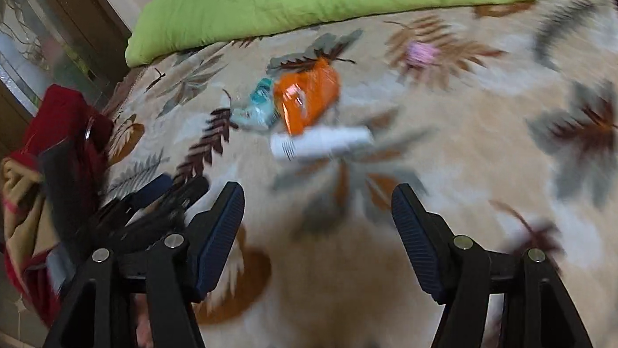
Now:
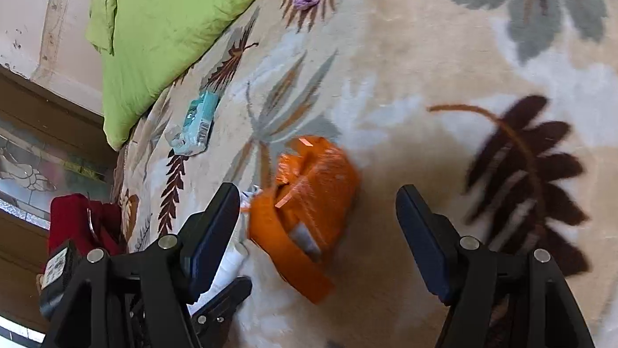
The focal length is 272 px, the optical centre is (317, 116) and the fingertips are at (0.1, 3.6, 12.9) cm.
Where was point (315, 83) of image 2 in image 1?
[408, 138]
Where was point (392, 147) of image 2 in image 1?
[460, 216]
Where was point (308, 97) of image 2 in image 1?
[398, 145]
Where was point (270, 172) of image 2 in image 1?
[345, 190]
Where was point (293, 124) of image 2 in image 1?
[380, 161]
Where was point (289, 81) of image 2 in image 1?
[383, 122]
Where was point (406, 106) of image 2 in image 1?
[477, 193]
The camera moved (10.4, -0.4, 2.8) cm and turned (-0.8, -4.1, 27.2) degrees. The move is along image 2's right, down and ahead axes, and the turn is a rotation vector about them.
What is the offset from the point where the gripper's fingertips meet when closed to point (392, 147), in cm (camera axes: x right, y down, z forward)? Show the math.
Same point in image 1: (460, 216)
Lens distortion: too large to triangulate
Depth ~ 14.2 cm
Right of the camera ~ 4.1 cm
Down from the camera ~ 1.7 cm
Offset = (right, down, depth) - fingertips = (4.1, 1.7, 14.2) - (0.1, 3.6, 12.9) = (4.0, -1.9, 1.3) cm
Between the fingers? no
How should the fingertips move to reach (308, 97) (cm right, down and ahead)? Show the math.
Same point in image 1: (398, 145)
Lens distortion: small
With the camera's turn undone = (398, 145) rotated by (0.8, 4.1, -27.2) degrees = (423, 96)
Parallax in x = 423 - 308 = 115 px
Pixels from centre = 423 - 317 = 106 px
Depth = (focal length * move right - pixels from centre * move ahead) / parallax = (272 * 10.4 - 106 * 2.8) / 115 = (2828.8 - 296.8) / 115 = 2532 / 115 = 22.0 cm
Right of the camera = (x - centre x) * depth / focal length = (308 - 317) * 22.0 / 272 = -0.7 cm
Down from the camera = (y - centre y) * depth / focal length = (97 - 116) * 22.0 / 272 = -1.5 cm
Offset = (right, down, depth) - fingertips = (-0.7, -1.5, 22.0) - (0.1, 3.6, 12.9) = (-0.8, -5.1, 9.1) cm
Between the fingers? no
